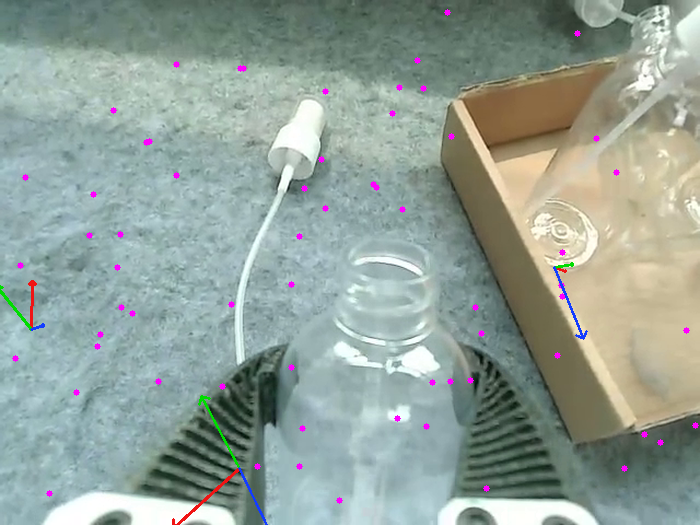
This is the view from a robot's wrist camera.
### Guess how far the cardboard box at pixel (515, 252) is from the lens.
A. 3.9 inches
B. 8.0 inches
B

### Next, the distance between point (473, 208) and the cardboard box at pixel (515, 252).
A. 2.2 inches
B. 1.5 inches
B

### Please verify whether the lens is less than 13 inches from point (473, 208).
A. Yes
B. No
A

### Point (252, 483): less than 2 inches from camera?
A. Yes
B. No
B

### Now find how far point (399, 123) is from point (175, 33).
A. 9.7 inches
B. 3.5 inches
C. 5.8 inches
C

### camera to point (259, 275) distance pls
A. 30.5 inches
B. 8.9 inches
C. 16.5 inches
B

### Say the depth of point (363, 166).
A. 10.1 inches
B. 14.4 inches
A

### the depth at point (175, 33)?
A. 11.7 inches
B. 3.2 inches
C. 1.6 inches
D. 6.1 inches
A

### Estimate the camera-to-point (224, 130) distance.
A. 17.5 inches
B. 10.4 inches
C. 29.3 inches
B

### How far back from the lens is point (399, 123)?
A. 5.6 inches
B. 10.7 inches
B

